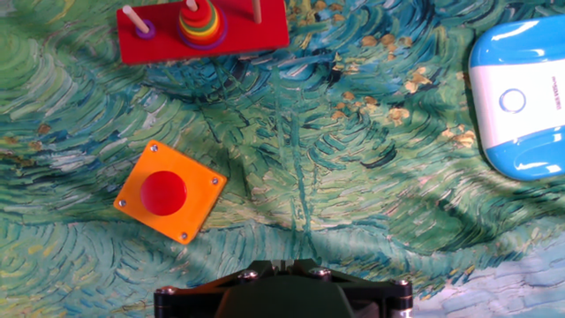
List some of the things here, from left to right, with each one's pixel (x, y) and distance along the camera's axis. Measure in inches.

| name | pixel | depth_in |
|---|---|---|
| red wooden ring stacking toy | [163, 193] | 13.9 |
| orange box with red button | [170, 193] | 13.9 |
| blue and white plastic box | [517, 69] | 16.6 |

